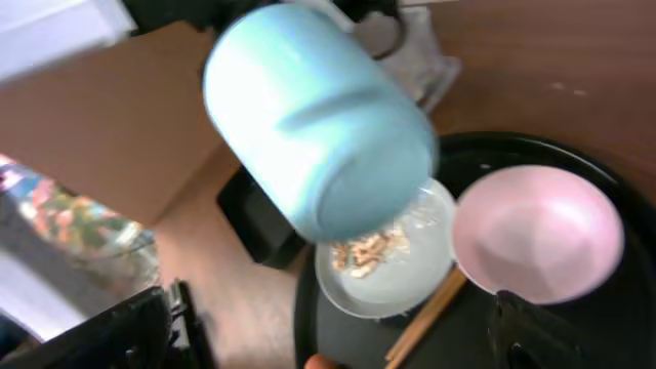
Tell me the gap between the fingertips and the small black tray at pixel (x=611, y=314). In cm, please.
27.2 centimetres
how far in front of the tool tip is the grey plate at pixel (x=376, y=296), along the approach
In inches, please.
8.5 inches
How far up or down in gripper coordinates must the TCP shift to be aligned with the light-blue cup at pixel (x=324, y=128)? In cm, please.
up by 4.2 centimetres
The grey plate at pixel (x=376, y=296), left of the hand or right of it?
right
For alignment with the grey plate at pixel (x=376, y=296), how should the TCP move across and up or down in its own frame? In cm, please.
right by 5.6 centimetres, down by 20.0 centimetres
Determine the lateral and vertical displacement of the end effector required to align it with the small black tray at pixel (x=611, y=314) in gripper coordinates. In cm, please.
right by 21.5 centimetres, down by 12.1 centimetres
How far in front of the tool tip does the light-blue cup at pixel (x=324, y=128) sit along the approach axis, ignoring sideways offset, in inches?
1.4 inches
